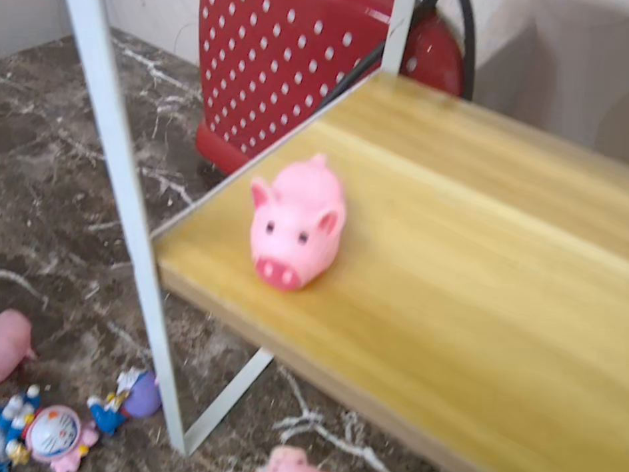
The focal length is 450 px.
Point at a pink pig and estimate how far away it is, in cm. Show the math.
Position in the image: (299, 218)
Edges: (298, 162), (298, 289)
Size in pixels = 289 - 162 = 127 px
Physical size ≈ 4.2 cm
Depth = focal length · physical size / size in pixels = 450 · 4.2 / 127 = 14.9 cm
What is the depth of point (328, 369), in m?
0.140
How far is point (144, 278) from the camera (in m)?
0.168
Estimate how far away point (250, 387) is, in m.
0.317
